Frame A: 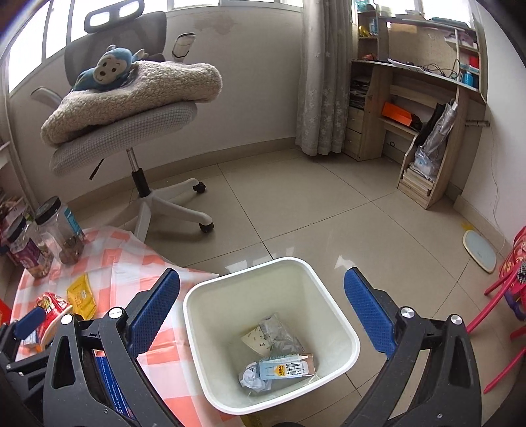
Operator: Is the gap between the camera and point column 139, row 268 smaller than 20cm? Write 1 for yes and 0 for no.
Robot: 0
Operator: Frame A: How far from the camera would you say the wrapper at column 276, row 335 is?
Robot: 40.9cm
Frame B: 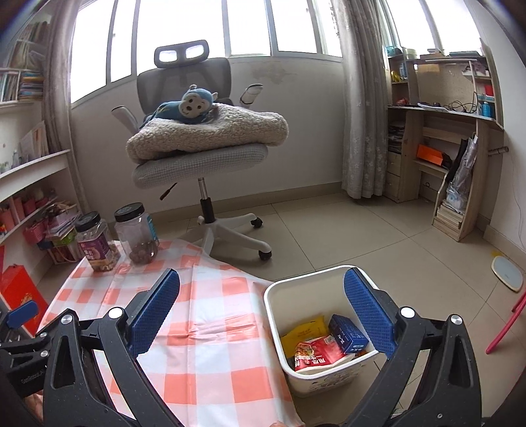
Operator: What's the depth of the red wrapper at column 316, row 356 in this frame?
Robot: 35.8cm
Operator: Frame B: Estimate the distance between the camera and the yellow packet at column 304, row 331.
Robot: 43.3cm
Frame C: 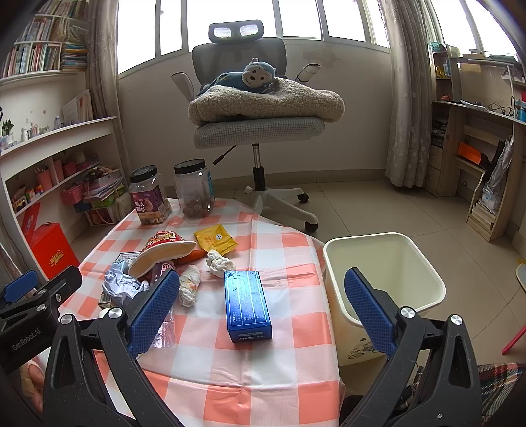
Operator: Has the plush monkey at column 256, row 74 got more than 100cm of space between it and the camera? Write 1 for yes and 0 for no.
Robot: 0
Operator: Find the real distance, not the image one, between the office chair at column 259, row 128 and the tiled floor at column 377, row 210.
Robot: 83.0cm
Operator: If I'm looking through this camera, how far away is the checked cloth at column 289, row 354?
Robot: 21.8cm
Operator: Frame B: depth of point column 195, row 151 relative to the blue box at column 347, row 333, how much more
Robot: 21.3cm
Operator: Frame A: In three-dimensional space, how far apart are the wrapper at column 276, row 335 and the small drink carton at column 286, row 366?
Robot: 8.3cm
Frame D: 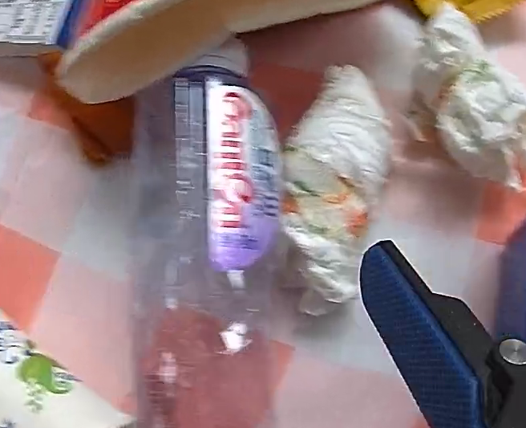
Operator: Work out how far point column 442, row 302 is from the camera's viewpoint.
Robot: 9.4cm
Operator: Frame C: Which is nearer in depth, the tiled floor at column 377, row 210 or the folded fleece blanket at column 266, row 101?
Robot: The folded fleece blanket
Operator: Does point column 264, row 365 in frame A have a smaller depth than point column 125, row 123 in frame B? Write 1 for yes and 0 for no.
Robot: 1
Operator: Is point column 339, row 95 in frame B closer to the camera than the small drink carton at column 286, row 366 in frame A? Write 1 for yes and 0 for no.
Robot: 0
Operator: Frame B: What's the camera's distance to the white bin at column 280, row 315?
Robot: 41.3cm
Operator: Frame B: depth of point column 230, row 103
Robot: 83.4cm
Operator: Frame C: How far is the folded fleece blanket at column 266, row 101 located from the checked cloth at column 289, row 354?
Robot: 64.4cm
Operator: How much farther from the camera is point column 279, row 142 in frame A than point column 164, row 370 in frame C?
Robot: 117.9cm
